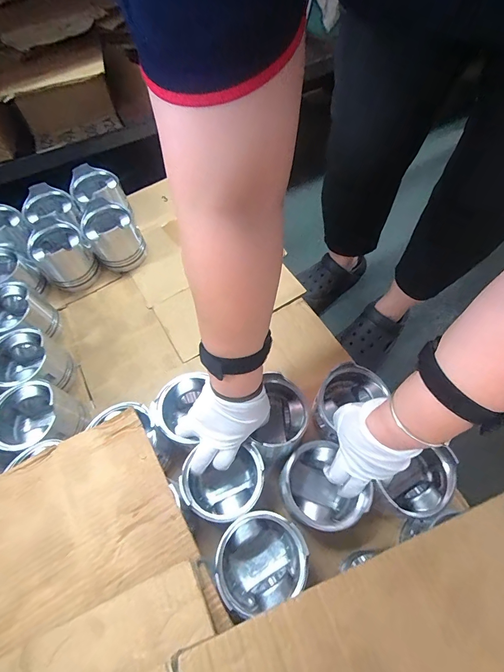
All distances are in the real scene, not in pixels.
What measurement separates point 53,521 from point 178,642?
0.632 ft

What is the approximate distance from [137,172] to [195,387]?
651 millimetres

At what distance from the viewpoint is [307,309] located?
640 millimetres

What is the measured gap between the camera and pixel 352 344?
790mm

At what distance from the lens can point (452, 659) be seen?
31.1cm

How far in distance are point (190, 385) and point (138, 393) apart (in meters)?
0.133

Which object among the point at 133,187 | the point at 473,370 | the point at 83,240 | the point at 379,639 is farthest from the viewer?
the point at 133,187

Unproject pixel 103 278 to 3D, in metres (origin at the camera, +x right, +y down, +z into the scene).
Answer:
(-0.324, -0.125, 0.720)

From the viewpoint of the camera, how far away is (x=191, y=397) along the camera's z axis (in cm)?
50.8

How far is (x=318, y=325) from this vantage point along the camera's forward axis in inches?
24.72

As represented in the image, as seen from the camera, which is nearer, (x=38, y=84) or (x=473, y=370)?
(x=473, y=370)

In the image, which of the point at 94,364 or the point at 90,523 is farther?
the point at 94,364

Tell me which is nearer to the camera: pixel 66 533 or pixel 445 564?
pixel 445 564

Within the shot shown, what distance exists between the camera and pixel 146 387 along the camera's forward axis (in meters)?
0.588

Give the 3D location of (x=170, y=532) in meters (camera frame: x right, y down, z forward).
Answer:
(-0.093, 0.224, 0.377)

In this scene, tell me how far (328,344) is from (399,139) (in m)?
0.345

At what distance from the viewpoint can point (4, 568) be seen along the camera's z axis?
36.8cm

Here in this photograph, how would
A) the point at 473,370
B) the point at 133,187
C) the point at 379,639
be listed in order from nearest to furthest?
the point at 473,370 < the point at 379,639 < the point at 133,187

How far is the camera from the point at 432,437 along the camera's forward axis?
1.033ft

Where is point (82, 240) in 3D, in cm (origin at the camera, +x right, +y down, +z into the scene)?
(-34.1, -19.2, 66.2)

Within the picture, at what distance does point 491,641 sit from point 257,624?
22.6 cm

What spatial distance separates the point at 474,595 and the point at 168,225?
0.813m

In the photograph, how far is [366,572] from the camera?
0.346 m
